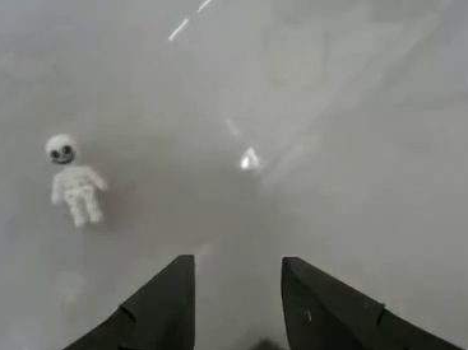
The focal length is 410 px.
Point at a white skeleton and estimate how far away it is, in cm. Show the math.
Pixel: (74, 186)
Endpoints: (44, 146), (101, 221)
Apparent size = √((101 - 44)² + (221 - 146)²) = 94 px
Physical size ≈ 3.4 cm
Depth = focal length × physical size / apparent size = 410 × 3.4 / 94 = 14.8 cm
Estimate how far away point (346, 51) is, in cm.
17.4
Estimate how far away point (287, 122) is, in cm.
17.4
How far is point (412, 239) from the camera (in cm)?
19.2
